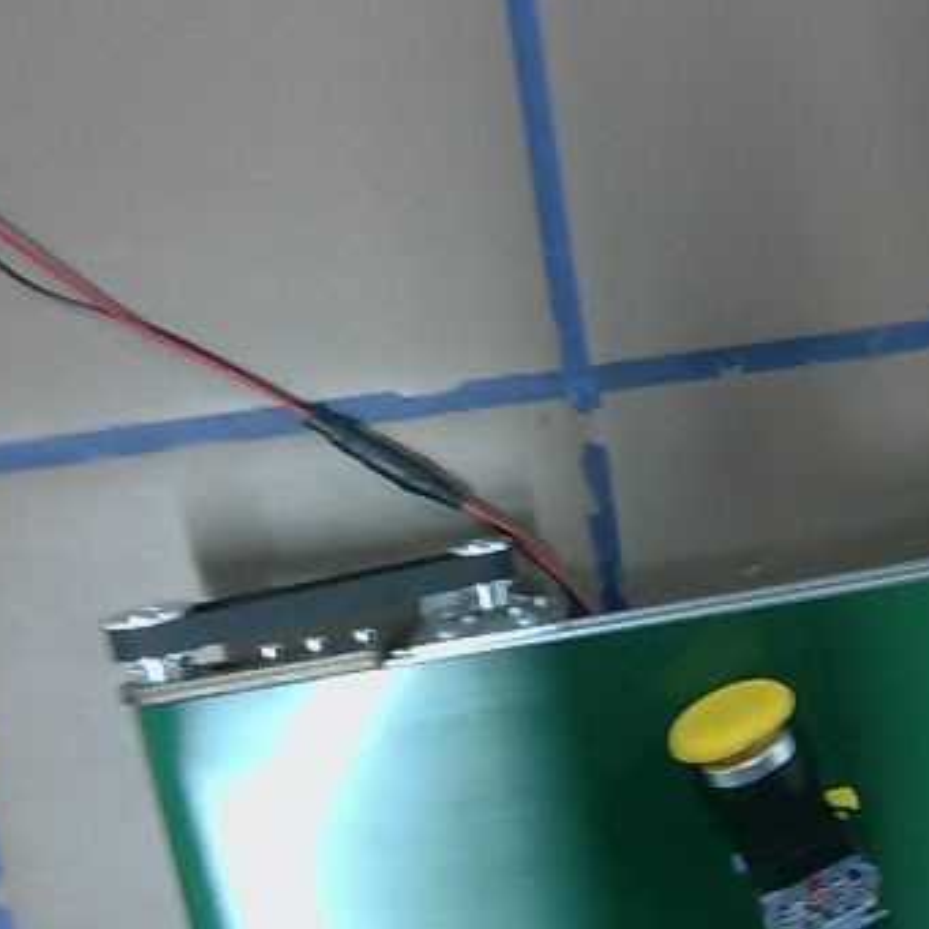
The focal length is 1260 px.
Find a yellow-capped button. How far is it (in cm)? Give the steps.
Pixel: (734, 720)
Opposite edges: (672, 754), (791, 694)
Apparent size = √((791 - 672)² + (754 - 694)²) = 133 px
Physical size ≈ 4.1 cm
Depth = focal length × physical size / apparent size = 1260 × 4.1 / 133 = 38.8 cm
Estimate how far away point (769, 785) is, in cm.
38.3
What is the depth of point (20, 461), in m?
0.43
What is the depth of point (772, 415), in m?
0.44
